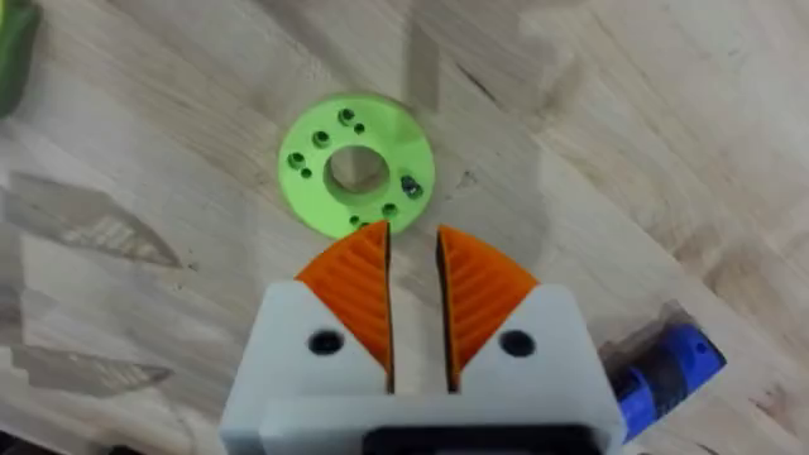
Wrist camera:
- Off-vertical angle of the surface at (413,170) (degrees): 88
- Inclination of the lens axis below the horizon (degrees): 62
